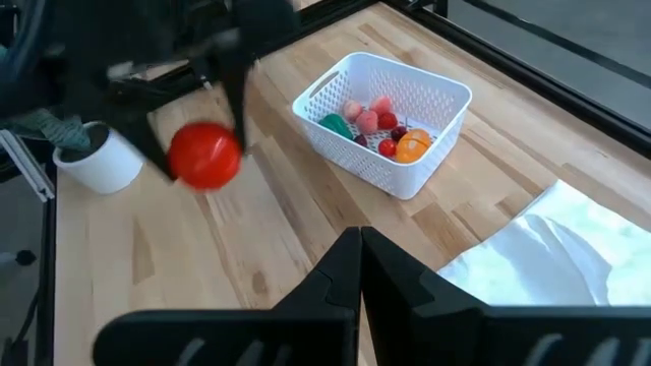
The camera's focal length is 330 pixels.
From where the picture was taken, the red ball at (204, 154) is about 234 millimetres away.
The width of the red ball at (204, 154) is 51 millimetres.
